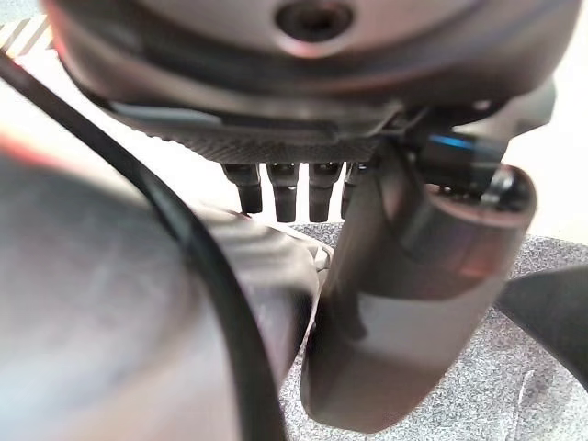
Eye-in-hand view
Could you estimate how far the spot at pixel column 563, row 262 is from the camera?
around 20.7 in
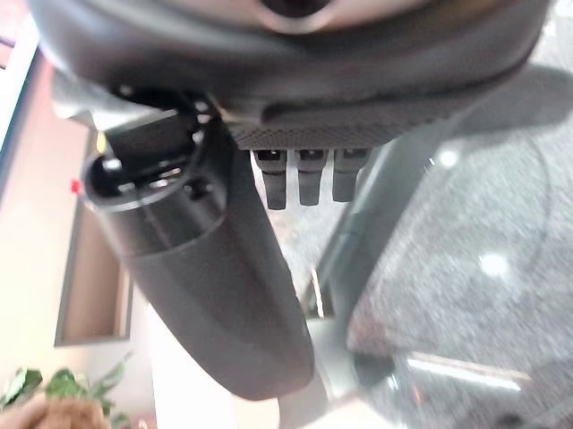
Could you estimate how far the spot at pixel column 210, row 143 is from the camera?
around 2.3 in
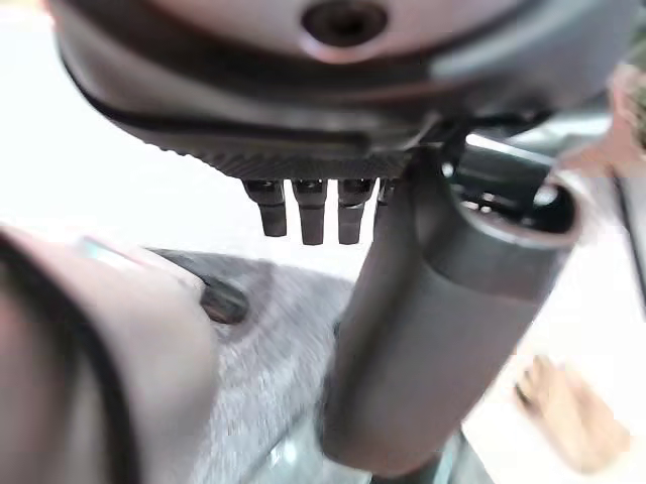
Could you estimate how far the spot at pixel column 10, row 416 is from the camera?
around 3.1 in
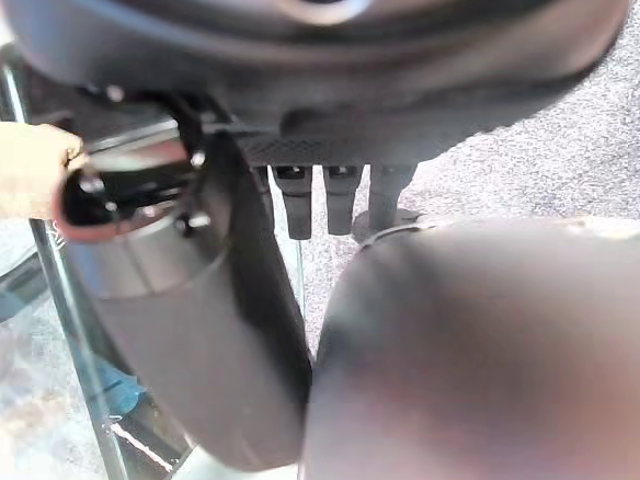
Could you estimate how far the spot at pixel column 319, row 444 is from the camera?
around 3.1 in
